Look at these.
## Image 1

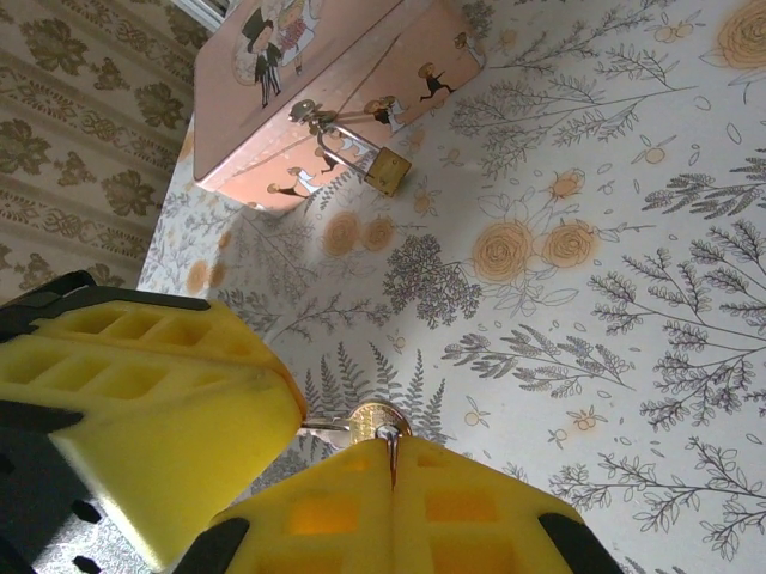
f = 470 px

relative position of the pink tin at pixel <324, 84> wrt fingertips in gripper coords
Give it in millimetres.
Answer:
left: 43mm, then up: 57mm, then forward: 277mm
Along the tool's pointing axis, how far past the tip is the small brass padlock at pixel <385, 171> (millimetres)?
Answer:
277mm
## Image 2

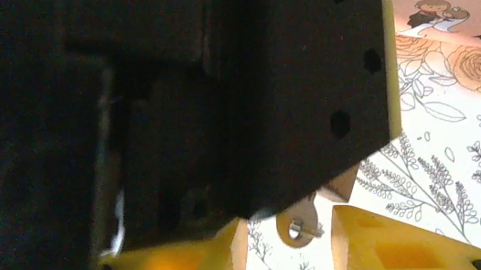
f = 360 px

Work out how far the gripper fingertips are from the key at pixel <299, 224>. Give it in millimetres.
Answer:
4mm
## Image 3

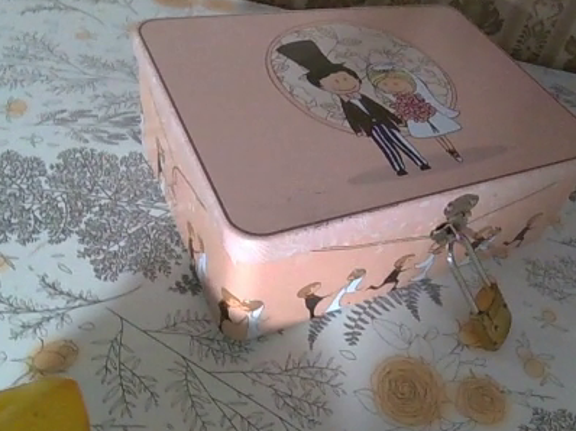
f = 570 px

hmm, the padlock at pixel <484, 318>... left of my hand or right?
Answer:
right
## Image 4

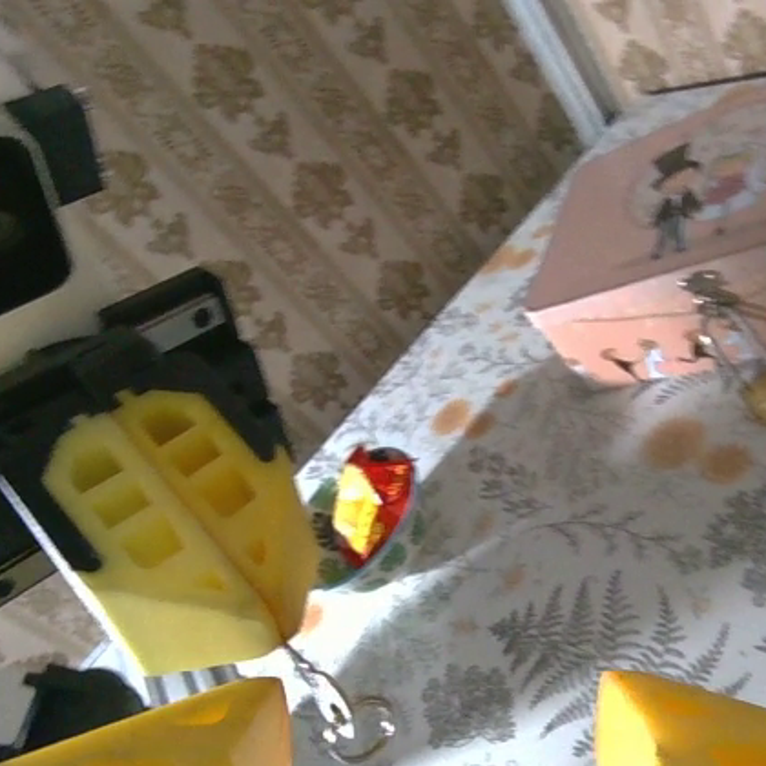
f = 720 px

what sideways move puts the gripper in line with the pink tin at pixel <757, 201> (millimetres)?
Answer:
right: 177mm
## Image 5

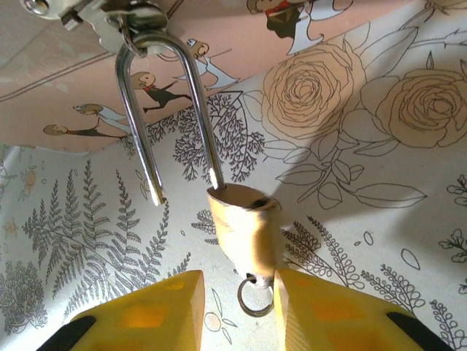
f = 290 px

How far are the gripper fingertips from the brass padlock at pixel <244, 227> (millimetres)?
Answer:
20mm
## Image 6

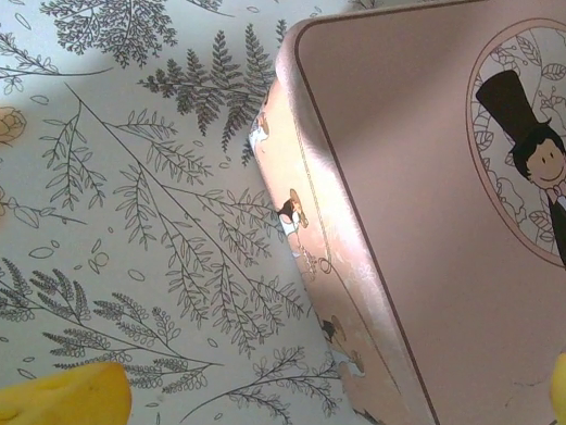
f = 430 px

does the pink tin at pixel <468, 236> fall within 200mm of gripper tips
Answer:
yep
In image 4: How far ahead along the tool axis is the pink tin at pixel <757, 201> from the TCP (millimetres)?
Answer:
337mm
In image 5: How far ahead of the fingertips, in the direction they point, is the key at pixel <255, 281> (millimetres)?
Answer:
13mm
